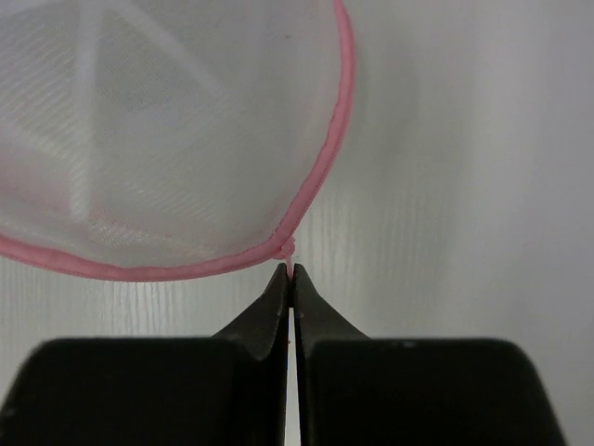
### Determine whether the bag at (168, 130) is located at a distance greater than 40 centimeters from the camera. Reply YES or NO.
NO

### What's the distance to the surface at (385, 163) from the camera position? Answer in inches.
7.7

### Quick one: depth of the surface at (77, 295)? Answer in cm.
18.8

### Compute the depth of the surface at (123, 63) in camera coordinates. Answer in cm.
17.4

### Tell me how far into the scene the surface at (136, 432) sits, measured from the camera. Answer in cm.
2.9

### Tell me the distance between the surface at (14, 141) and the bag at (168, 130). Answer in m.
0.074

